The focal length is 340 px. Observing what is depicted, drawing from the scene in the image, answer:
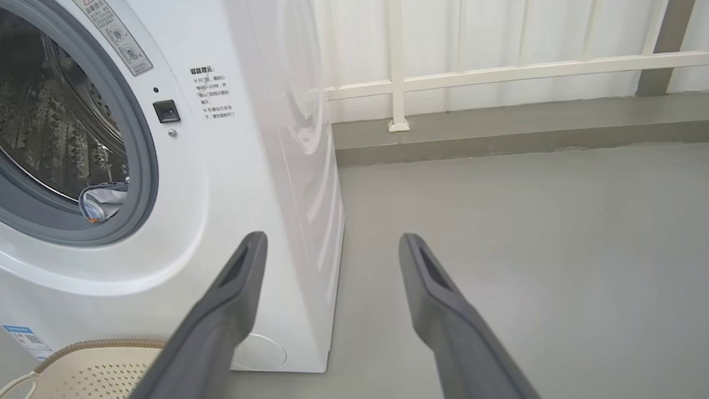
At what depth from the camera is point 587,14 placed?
1.072 metres

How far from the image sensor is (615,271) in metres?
0.663

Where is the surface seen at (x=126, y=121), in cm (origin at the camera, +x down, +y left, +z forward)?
(-7.8, 22.7, 32.0)

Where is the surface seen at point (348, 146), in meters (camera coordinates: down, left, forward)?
(-0.176, 0.025, 1.147)

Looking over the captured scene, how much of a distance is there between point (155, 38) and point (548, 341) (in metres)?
0.657

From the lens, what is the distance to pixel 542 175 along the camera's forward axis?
97.3cm

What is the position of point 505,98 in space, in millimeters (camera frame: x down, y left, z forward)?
(-356, -530, 1267)

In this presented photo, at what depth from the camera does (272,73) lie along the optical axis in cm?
35.3

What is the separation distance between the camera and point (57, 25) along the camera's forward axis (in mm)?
277

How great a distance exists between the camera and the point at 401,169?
1102 mm

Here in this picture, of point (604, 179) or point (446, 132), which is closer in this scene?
point (604, 179)

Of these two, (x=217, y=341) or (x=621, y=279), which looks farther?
(x=621, y=279)

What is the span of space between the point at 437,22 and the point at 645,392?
1.029m

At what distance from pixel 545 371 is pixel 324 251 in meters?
0.380

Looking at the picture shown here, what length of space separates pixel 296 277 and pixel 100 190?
1.024 feet

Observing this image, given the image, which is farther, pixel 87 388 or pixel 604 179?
pixel 604 179

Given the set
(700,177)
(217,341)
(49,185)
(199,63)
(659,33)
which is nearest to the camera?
(217,341)

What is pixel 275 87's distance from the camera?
0.361 metres

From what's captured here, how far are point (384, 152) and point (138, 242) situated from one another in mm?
841

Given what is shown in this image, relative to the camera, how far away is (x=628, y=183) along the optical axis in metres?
0.897

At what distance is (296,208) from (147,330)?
0.317 meters

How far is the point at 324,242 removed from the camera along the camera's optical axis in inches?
23.02

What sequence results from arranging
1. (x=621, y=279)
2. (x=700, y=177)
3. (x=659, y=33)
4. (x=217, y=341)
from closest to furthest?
(x=217, y=341)
(x=621, y=279)
(x=700, y=177)
(x=659, y=33)
